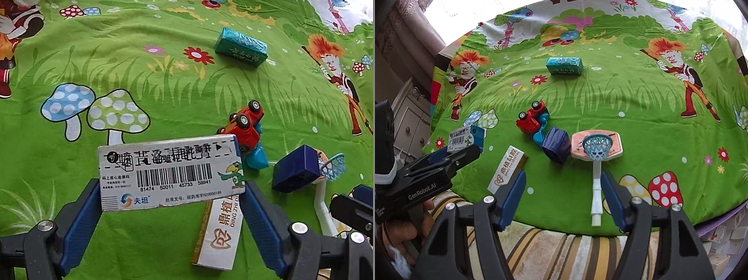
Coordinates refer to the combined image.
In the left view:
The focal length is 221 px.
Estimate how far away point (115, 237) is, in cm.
14.7
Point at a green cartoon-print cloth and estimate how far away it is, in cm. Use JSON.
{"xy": [89, 47], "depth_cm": 24.2}
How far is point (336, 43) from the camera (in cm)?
40.4
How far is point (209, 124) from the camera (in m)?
0.224
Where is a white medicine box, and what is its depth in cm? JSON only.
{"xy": [170, 174], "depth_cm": 10.5}
